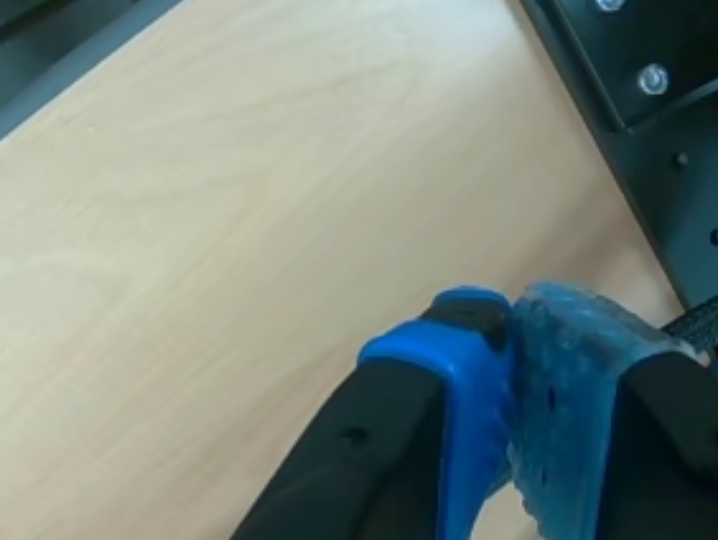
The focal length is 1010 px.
Operator: distance camera the spot at pixel (316,166)
Robot: 32.4 centimeters
Operator: Verify: the spot at pixel (566,495) has smaller depth from the camera than the spot at pixel (230,497). Reply YES or NO.
Robot: YES
Operator: the depth at the spot at pixel (176,515)?
Robot: 33.1 centimeters
Operator: I'm checking: the spot at pixel (558,243) further than 20 centimeters from the camera? Reply YES or NO.
Robot: YES
